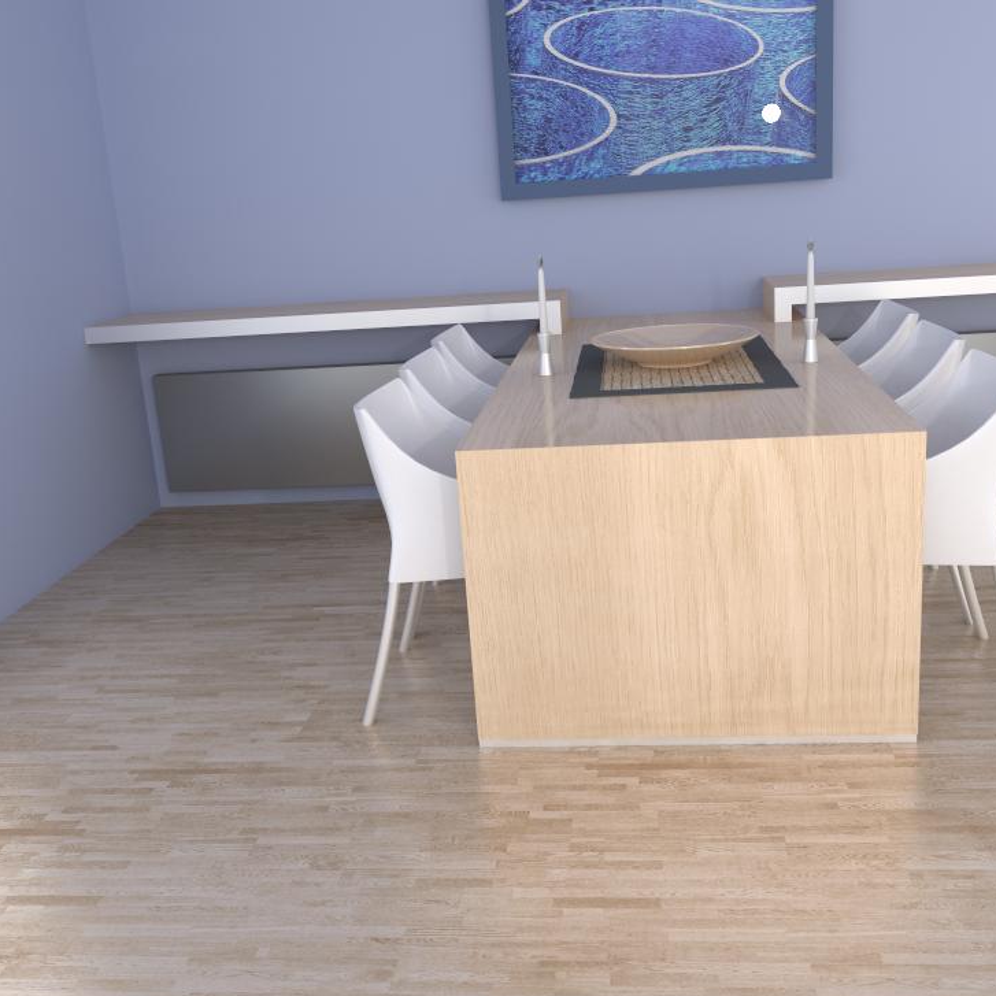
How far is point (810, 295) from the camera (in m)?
3.417
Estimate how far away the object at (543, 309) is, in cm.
353.6
